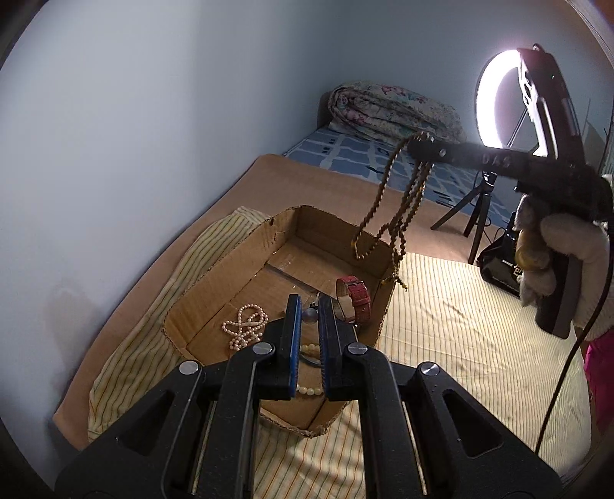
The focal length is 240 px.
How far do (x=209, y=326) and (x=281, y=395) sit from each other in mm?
204

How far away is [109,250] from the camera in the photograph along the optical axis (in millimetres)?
219

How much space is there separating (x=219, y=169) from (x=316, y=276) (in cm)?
28.9

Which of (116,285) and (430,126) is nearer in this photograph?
(116,285)

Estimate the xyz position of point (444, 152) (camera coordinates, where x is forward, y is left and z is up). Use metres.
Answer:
(0.157, -0.109, 0.072)

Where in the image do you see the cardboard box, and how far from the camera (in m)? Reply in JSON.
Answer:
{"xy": [238, 269], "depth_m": 0.270}

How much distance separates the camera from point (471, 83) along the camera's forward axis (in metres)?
0.968

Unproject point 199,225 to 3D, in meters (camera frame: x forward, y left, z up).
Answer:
(0.367, 0.182, 0.028)

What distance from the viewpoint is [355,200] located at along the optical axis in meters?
0.523

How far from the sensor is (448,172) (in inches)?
37.74

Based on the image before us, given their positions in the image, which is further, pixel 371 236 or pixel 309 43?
pixel 309 43

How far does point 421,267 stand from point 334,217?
7.34 inches

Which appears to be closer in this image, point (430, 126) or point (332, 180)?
point (332, 180)

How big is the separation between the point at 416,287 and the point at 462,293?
0.099 meters

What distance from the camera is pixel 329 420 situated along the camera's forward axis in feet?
0.457

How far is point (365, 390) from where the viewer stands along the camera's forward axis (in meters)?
0.061

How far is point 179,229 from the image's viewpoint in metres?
0.358

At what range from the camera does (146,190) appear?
0.859 feet
